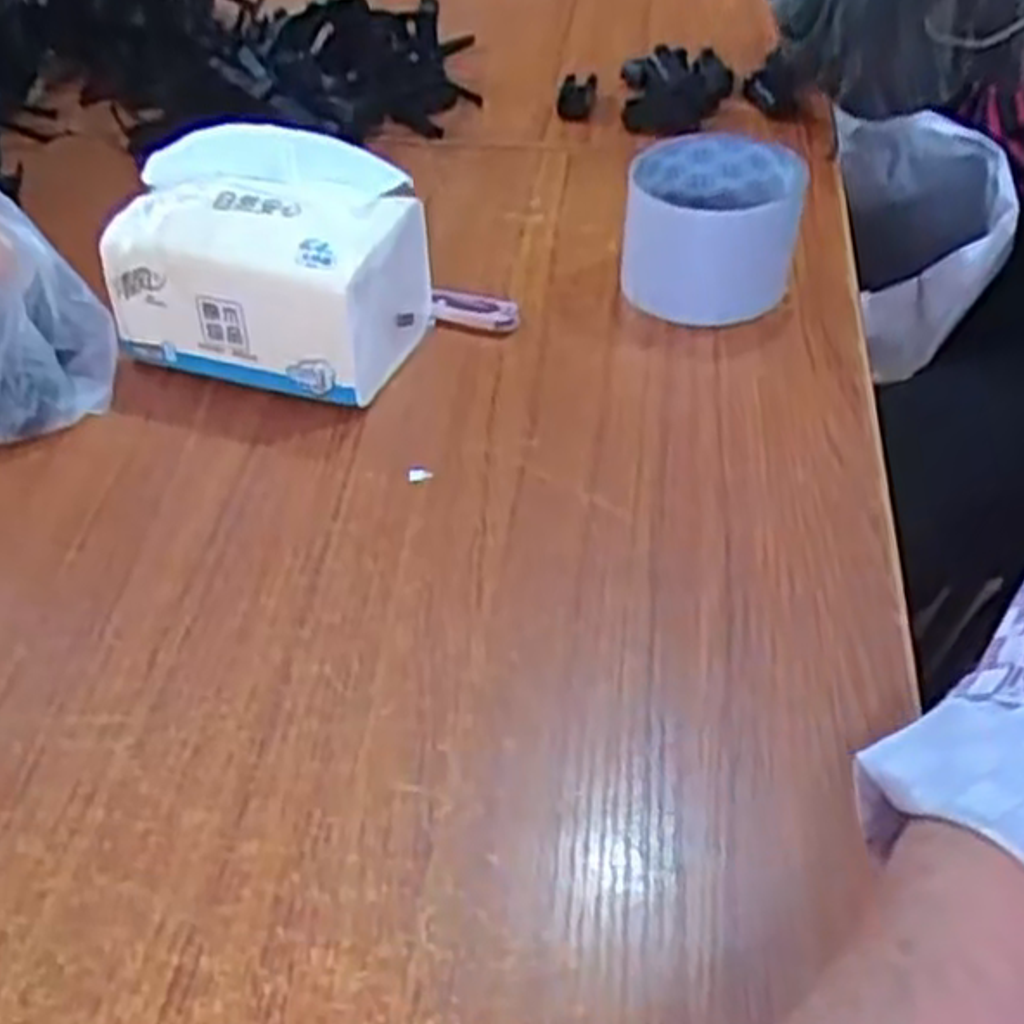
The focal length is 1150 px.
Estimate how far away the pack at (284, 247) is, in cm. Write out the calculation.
Edges: (101, 264), (430, 264)
True span ≈ 16.1 cm
Span in the image = 430 - 101 = 329 px
Distance = focal length · true span / span in the image = 1150 · 16.1 / 329 = 56.3 cm
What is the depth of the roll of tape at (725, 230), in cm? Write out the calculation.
Edges: (714, 132), (714, 328)
True span ≈ 10.0 cm
Span in the image = 328 - 132 = 196 px
Distance = focal length · true span / span in the image = 1150 · 10.0 / 196 = 58.7 cm
